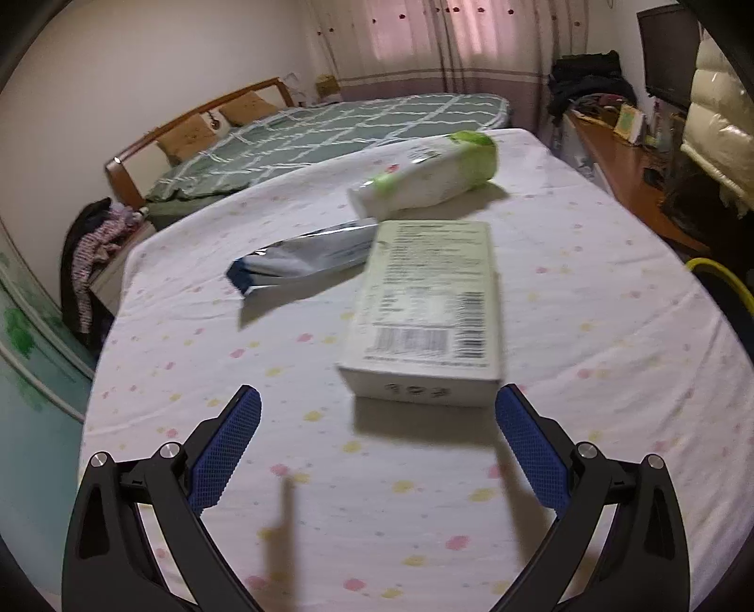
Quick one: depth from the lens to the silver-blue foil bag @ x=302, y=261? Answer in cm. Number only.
20.7
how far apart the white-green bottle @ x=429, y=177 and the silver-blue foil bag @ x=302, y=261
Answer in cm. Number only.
12.7
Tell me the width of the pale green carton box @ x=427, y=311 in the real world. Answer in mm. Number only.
71
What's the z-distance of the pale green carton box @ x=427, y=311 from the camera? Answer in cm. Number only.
13.6
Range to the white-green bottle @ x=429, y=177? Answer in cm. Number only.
22.4
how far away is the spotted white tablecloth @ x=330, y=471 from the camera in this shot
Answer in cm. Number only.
12.3
